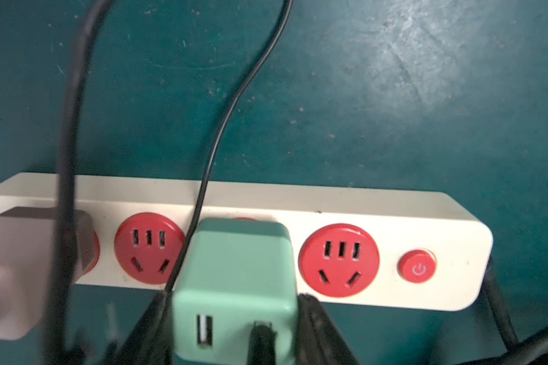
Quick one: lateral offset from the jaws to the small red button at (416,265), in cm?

Right: 7.9 cm

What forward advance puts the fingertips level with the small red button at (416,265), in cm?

2.9 cm

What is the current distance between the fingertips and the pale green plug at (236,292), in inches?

0.4 in

